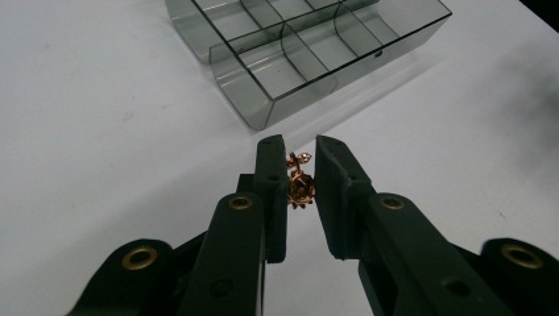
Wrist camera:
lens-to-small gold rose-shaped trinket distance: 110 mm
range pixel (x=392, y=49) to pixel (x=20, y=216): 242 mm
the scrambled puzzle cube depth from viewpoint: no scrambled puzzle cube in this image
